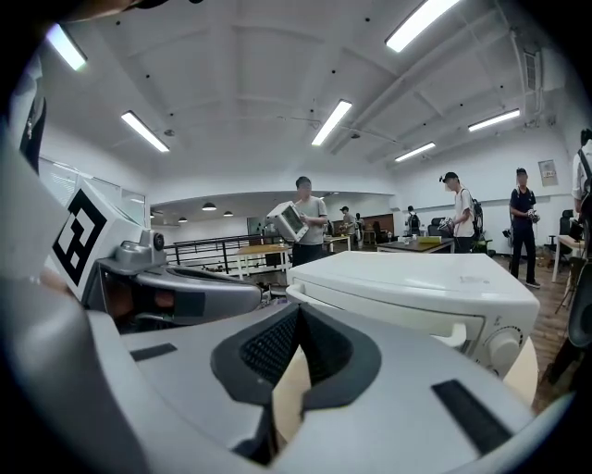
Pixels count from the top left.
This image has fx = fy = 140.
- How far is the spot at [339, 132] from where the picture was taken in meters? No need to be exact. Answer in a sentence.
- That's 3.0 m.
- What distance separates the spot at [200, 126] from the spot at [339, 132] in meters? No need to be exact. Answer in a sentence.
- That's roughly 3.3 m.
- Tell me which of the spot at [387, 158] and the spot at [314, 316] sits nearer to the lens. Answer in a sentence.
- The spot at [314, 316] sits closer.
- Which sits in front relative to the camera, the spot at [260, 176] or the spot at [200, 126]? Answer in a sentence.
- It's the spot at [200, 126].
- What distance separates the spot at [307, 147] from the camera in meters? No need to be exact. Answer in a sentence.
- Its depth is about 3.6 m.
- please estimate depth for the spot at [409, 160]
Give it in meters. No need to be exact. Answer in a sentence.
- Its depth is about 3.7 m.
